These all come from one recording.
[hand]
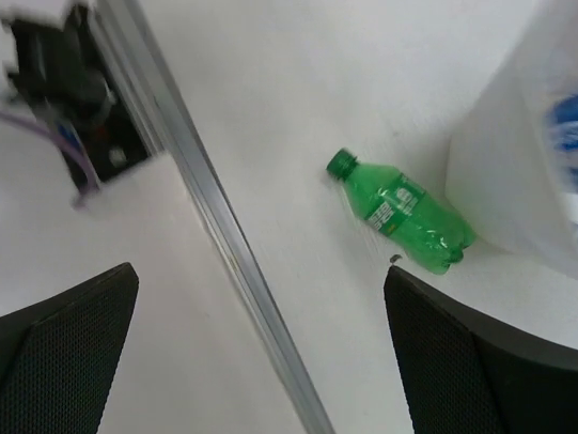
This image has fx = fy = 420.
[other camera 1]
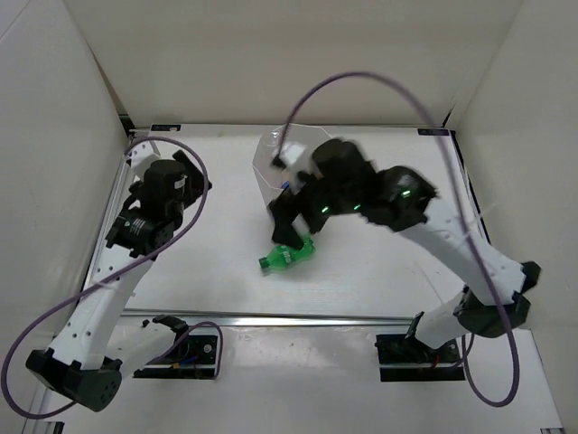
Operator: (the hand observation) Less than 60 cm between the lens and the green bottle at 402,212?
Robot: yes
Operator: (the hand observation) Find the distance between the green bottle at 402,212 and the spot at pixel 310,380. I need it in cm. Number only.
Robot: 21.9
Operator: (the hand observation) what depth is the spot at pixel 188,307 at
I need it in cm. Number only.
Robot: 48.7
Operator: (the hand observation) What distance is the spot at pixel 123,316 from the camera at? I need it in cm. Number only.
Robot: 14.0
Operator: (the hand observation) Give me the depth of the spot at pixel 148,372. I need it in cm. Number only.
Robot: 49.2
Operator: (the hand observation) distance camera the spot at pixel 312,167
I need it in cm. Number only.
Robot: 47.5
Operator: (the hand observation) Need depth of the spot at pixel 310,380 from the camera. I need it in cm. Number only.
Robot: 47.1
